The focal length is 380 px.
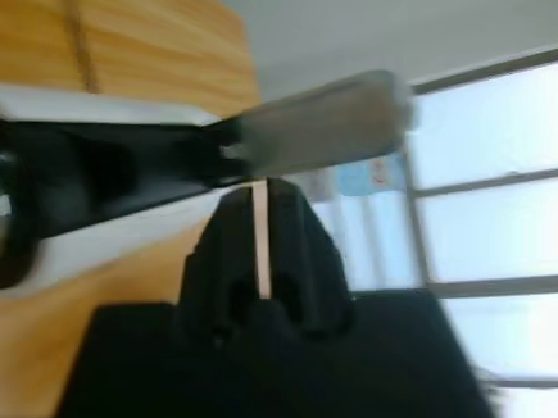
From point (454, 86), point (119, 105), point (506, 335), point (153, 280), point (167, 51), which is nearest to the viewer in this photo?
point (119, 105)

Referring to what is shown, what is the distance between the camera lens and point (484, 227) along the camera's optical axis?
7.146 ft

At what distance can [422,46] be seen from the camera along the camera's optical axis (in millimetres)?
1989

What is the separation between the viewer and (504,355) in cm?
224.9

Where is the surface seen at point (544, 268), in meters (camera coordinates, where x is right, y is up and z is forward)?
(1.406, -0.319, 2.113)

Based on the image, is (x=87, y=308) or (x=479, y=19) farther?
(x=479, y=19)

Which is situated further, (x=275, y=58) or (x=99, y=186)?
(x=275, y=58)

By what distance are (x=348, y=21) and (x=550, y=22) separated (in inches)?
35.88

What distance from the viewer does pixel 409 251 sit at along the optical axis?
2232mm

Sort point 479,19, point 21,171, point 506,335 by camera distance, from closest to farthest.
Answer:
point 21,171 < point 479,19 < point 506,335

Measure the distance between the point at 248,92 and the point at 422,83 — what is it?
1414 millimetres

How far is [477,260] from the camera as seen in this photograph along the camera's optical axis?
221.0 centimetres

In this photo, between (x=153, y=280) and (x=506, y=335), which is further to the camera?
(x=506, y=335)

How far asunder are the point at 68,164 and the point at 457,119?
2274mm

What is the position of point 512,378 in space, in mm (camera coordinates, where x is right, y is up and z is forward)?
(1343, -982, 2257)

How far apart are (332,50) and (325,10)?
21.2 cm

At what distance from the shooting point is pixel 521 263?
7.041 ft

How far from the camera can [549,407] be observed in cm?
222.0

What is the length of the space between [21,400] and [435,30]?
2184 millimetres

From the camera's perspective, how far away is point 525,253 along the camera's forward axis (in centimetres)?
213.1

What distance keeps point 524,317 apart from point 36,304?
8.133ft

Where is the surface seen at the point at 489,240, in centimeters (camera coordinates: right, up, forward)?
(115.3, -17.5, 218.0)

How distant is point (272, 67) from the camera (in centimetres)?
225.4
